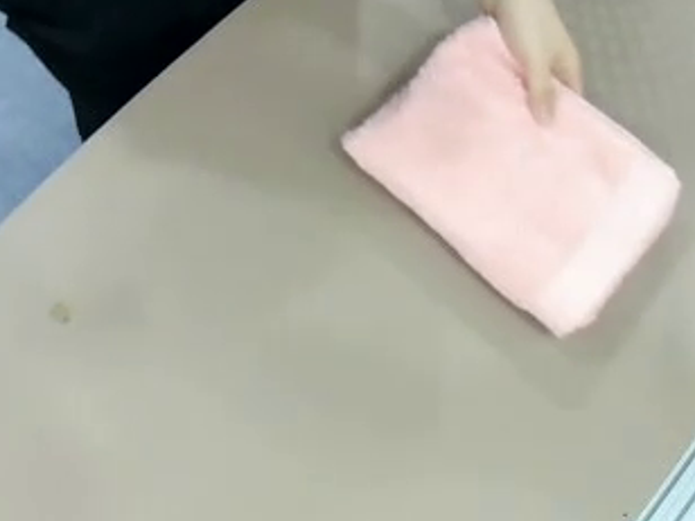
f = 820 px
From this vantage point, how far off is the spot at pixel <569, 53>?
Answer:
~713 millimeters.
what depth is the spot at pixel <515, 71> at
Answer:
~725 millimeters.
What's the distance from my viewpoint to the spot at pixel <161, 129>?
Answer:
~746 millimeters.
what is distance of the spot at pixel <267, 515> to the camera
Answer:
~648 millimeters.
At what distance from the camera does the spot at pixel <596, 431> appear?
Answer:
~692 millimeters.
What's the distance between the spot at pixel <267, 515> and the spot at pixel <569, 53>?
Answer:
~485 millimeters.
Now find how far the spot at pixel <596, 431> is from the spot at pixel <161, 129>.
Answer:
~482 millimeters.
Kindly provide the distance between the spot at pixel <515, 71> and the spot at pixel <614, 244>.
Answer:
~182 millimeters.
